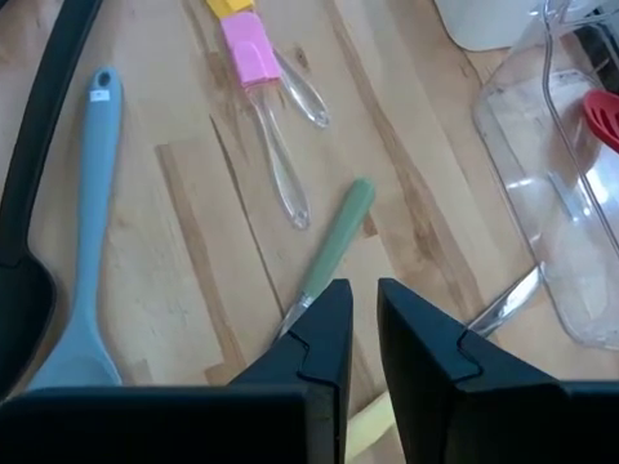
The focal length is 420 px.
Say the depth of pixel [30, 65].
29.6 centimetres.
Please tell me the depth of the green-handled utensil seen at [333, 263] as seen from the camera.
29.6 centimetres.
the depth at pixel [107, 289]?
27.1 centimetres.
Of pixel [284, 163] and pixel [150, 361], is the latter farther from the camera? (yes/no)
No.
How much distance lies between pixel [592, 249] and the green-handled utensil seen at [333, 263], point to point?
22.4 centimetres.
Does pixel [463, 312] fall at a range of less than 70 centimetres from the camera? (yes/no)
Yes.
What's the depth of pixel [592, 249] in this frame?
33.7 centimetres.
Give me the range from the camera to pixel [223, 35].
32.7 centimetres.
